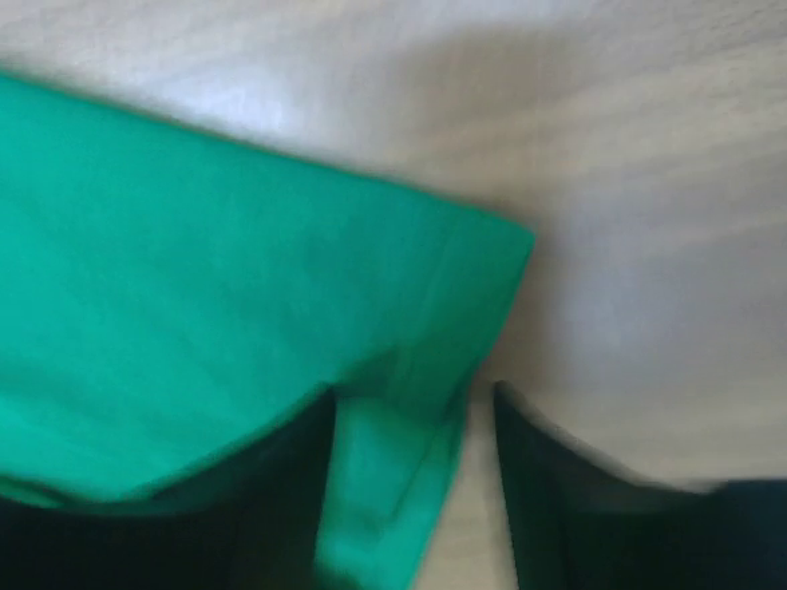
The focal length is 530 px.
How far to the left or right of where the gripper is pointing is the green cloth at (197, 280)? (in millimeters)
59 left
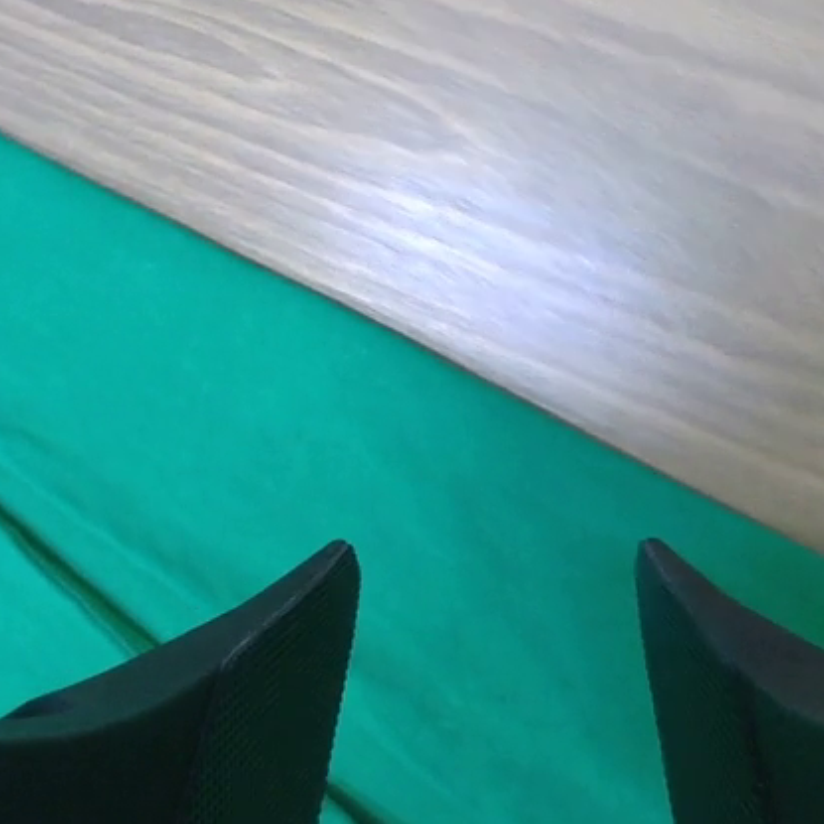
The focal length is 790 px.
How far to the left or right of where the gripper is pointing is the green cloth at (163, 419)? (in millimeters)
111 left
